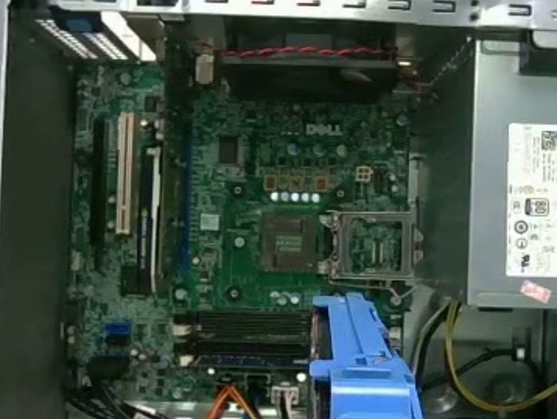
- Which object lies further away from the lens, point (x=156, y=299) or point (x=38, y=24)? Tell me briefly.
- The more distant is point (x=156, y=299).
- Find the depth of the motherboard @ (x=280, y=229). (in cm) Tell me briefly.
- The motherboard @ (x=280, y=229) sits about 45 cm away.
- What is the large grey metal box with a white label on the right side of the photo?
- A power supply unit
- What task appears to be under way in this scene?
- A desktop computer appears to be undergoing assembly or disassembly, with its case open.
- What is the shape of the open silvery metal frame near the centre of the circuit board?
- It is a roughly rectangular frame with an open middle.
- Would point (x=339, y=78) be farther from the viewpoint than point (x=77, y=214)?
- no
